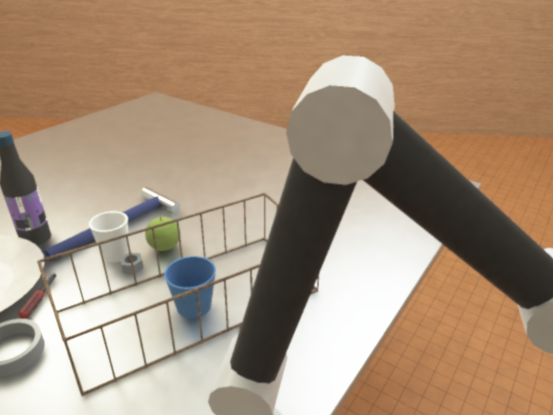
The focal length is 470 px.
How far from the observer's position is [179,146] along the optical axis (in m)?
1.38

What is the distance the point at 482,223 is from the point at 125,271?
27.32 inches

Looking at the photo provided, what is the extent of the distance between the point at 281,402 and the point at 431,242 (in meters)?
0.50

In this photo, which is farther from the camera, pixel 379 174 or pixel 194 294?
pixel 194 294

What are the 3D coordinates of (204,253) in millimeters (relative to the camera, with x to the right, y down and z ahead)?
(-140, 90, 912)

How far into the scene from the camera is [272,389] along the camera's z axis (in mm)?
497

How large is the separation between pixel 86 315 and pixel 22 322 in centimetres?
9.4

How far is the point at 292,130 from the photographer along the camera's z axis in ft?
1.04

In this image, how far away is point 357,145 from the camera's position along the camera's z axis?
0.31 metres

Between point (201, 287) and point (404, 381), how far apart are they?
98.7cm

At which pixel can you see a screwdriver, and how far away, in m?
(34, 300), 0.805 m

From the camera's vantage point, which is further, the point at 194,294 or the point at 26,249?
the point at 26,249

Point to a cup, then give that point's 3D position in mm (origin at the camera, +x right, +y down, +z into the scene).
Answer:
(191, 276), at (-149, 121, 822)

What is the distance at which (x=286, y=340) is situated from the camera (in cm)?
45.6

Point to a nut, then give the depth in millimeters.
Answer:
(126, 263), 884 millimeters

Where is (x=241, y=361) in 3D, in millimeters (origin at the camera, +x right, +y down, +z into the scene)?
(-36, 159, 480)

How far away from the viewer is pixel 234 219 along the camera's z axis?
105.2cm

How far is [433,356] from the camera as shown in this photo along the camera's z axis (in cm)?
150.7

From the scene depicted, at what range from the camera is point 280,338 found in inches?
17.71

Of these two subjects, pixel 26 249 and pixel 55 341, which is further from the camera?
pixel 26 249
